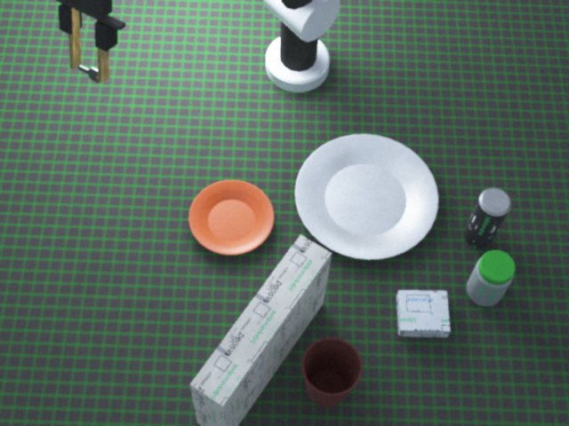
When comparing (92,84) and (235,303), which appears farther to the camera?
(92,84)

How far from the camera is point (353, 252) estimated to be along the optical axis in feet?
5.241

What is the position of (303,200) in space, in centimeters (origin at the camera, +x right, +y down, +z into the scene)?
(3.4, -2.3, 164.4)

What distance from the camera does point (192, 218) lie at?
1620mm

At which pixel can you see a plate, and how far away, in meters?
[366,196], 1.666 meters

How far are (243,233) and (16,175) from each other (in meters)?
0.424

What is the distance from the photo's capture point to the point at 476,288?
1536 millimetres

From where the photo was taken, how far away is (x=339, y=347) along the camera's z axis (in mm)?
1440

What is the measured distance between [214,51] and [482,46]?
52.7 cm

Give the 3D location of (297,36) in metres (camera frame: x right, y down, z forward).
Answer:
(0.023, -0.315, 1.662)

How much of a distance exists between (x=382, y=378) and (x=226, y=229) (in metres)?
0.373

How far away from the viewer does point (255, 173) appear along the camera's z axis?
5.533ft

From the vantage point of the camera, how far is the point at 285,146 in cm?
171.5

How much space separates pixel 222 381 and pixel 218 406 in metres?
0.035

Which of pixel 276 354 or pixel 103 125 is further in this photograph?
pixel 103 125

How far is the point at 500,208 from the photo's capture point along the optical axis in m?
1.515

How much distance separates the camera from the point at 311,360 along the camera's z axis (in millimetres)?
1455

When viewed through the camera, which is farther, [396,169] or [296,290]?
[396,169]
